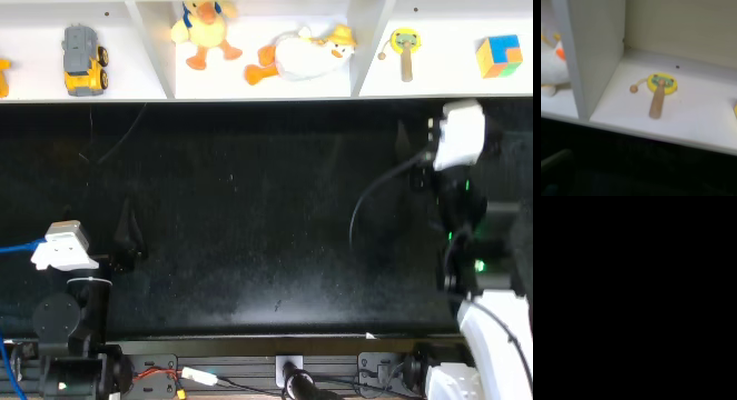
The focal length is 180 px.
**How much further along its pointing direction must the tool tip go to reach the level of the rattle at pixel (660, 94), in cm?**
17.2 cm

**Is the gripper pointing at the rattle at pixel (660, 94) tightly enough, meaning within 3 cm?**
no

